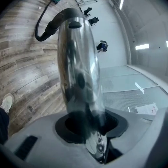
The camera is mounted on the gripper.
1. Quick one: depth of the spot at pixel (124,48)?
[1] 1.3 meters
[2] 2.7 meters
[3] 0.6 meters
2
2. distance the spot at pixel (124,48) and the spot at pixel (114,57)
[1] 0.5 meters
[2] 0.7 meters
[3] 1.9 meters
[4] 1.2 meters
4
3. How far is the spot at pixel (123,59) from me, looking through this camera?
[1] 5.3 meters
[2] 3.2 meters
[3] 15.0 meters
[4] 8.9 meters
2
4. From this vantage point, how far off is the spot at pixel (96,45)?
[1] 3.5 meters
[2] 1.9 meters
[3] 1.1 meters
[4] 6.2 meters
1
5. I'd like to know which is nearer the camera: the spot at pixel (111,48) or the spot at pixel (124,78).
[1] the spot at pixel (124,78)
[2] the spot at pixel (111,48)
1
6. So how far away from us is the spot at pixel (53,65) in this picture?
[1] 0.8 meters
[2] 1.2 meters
1
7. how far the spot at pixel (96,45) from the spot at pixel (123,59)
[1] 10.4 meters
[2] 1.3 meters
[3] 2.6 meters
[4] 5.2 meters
3
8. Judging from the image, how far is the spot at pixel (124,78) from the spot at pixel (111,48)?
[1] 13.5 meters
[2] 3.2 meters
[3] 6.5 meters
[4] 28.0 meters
2
